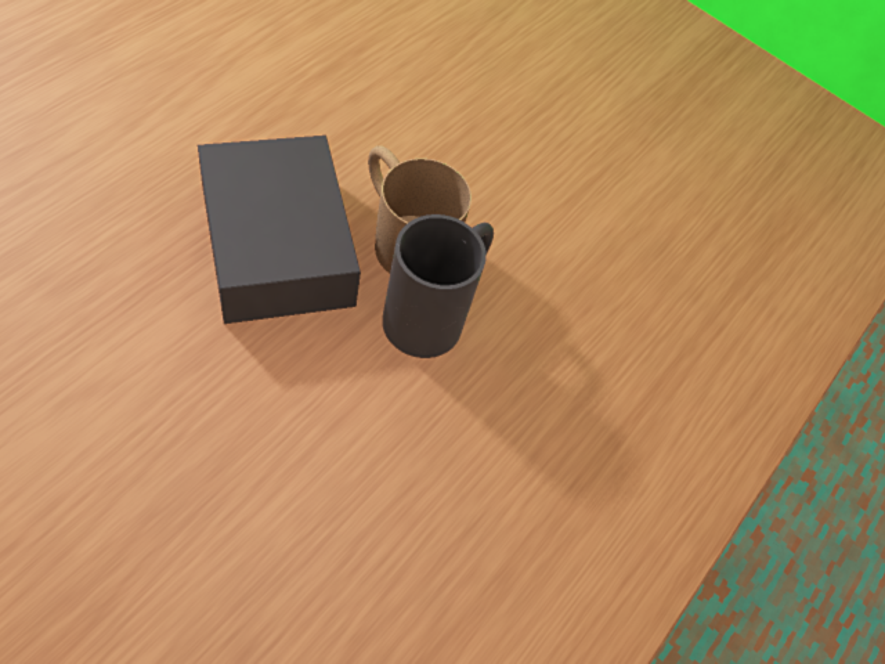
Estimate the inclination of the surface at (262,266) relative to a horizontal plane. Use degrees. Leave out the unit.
0
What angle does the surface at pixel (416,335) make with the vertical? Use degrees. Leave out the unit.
0
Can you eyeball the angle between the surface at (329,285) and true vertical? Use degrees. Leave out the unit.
0
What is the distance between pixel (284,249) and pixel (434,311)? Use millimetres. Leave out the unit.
128
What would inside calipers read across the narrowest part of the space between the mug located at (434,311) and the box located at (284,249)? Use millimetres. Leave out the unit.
22
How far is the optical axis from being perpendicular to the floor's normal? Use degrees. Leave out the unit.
58
